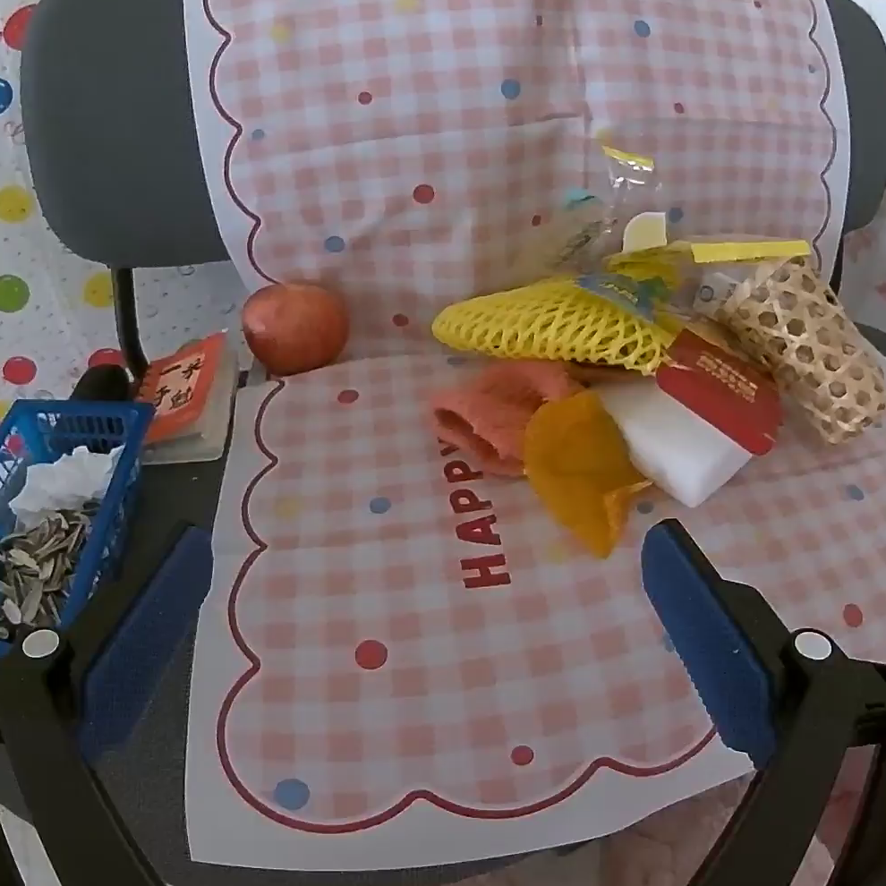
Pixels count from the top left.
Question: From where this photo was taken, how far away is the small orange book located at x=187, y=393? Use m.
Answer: About 0.355 meters.

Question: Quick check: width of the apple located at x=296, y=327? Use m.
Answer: Looks like 0.082 meters.

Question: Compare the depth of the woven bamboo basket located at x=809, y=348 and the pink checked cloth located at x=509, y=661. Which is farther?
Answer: The woven bamboo basket.

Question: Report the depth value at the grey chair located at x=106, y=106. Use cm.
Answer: Its depth is about 32.7 centimeters.

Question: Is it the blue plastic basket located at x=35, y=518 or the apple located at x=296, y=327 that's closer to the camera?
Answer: The blue plastic basket is closer.

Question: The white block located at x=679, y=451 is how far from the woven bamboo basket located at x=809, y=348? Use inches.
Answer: Close to 5.2 inches.

